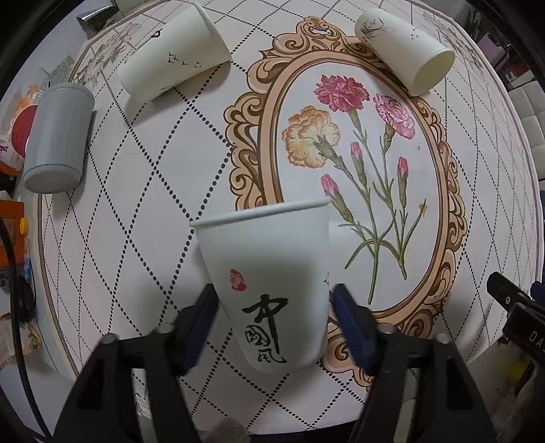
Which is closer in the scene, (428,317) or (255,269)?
(255,269)

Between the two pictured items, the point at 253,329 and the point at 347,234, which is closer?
the point at 253,329

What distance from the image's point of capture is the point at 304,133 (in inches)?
5.72

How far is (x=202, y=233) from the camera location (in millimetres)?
83

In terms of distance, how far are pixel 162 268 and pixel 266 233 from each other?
114mm

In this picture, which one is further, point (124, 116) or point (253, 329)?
point (124, 116)

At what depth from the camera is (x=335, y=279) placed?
144mm

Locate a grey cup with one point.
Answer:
(56, 136)

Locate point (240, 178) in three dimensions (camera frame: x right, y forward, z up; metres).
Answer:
(-0.024, 0.146, 0.038)

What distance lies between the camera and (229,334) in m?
0.146

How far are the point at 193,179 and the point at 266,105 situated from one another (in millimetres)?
83

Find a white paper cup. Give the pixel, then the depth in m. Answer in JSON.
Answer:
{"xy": [269, 283], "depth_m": 0.083}

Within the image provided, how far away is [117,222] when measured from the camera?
0.149 m

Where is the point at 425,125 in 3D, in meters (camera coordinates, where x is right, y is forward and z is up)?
(0.145, 0.142, 0.101)

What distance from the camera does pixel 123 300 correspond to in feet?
0.487

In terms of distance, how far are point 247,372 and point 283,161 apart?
0.171 m

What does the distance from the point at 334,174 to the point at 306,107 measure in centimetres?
6.1

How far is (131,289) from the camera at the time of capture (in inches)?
5.83

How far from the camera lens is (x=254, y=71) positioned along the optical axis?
0.147 meters
